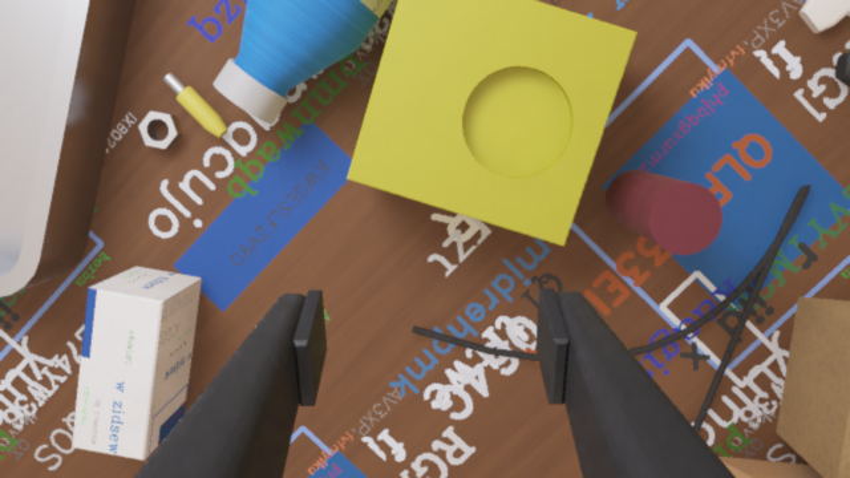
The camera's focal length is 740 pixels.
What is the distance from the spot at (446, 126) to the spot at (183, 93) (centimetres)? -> 13.2
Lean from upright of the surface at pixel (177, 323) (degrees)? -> 0
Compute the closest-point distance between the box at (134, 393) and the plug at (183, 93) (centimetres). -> 7.0
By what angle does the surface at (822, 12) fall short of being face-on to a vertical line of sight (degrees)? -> 5
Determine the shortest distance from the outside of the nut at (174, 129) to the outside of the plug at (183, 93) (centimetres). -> 0.7
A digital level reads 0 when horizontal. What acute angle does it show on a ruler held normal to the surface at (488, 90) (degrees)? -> 90
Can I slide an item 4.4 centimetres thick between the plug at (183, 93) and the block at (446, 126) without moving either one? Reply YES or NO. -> YES
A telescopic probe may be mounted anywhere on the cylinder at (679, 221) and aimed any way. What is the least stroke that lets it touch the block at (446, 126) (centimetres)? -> 2.1
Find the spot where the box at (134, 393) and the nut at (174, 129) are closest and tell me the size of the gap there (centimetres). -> 6.0
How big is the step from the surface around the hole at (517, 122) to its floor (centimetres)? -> 0.6
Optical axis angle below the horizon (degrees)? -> 81
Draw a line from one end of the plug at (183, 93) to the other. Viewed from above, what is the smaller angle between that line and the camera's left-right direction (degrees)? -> 46
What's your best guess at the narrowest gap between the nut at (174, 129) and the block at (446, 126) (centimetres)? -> 8.8
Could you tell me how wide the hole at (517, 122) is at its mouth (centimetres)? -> 4.4
